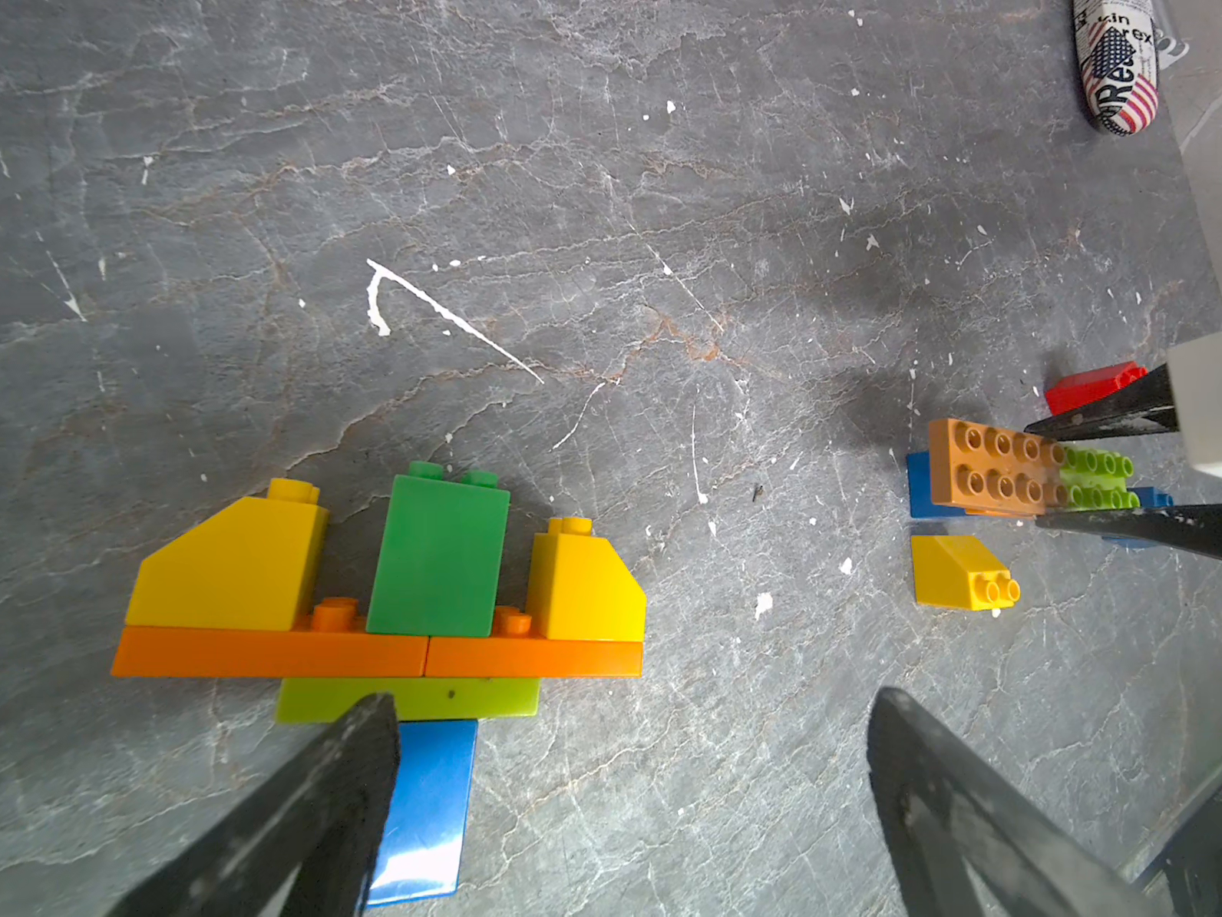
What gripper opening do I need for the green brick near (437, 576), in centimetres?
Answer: 3.1cm.
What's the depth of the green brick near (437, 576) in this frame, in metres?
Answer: 0.137m.
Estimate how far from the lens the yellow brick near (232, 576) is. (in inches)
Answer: 4.7in.
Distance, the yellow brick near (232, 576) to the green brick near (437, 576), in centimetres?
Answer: 4.5cm.
